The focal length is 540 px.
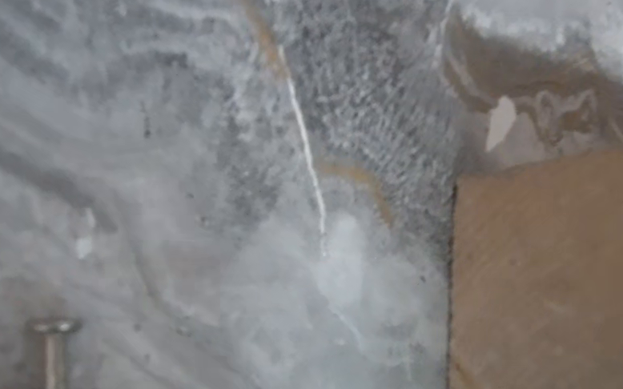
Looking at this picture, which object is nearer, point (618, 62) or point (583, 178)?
point (583, 178)

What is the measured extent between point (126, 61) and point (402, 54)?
0.05 metres

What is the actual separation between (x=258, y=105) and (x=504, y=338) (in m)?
0.06

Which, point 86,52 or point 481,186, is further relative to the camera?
point 481,186

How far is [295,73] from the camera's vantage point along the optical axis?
0.10 metres

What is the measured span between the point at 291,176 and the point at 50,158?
36 millimetres

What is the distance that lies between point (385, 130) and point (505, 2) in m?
0.04

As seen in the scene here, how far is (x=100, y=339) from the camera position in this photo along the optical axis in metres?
0.07

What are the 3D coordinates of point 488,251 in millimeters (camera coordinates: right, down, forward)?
(33, 10, 99)

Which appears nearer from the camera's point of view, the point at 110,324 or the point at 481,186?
the point at 110,324

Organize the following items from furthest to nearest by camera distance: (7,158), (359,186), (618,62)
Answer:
(618,62) → (359,186) → (7,158)

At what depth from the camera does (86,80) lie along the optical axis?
7.9 centimetres

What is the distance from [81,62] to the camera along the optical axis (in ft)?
0.26

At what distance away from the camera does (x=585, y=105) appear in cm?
13.4

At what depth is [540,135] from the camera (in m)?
0.12

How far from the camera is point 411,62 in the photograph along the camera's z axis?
107mm

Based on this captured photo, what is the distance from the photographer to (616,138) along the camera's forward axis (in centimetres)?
13.9

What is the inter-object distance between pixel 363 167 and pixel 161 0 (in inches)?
1.60

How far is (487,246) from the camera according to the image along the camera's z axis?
100 mm

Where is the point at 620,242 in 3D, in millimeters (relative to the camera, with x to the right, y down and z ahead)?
(46, 7, 77)

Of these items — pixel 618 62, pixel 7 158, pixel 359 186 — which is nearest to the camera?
pixel 7 158

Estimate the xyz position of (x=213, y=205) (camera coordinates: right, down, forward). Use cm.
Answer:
(-1.5, 0.2, 8.5)

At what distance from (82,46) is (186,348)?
42mm
